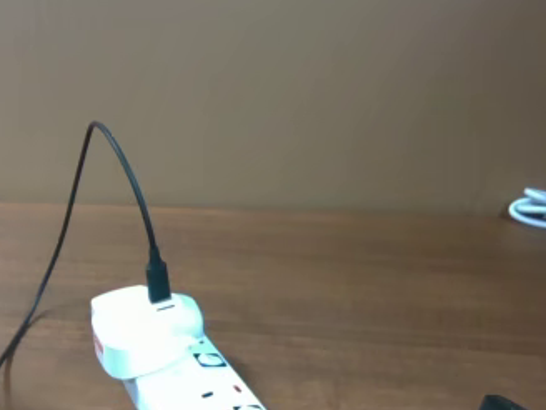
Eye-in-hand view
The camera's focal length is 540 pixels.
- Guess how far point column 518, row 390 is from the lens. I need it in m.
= 0.382
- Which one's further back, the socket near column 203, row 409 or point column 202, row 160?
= point column 202, row 160
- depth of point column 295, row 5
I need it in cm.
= 55.3
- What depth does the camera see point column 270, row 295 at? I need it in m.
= 0.471
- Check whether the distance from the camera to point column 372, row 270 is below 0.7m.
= Yes
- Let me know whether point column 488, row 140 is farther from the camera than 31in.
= No
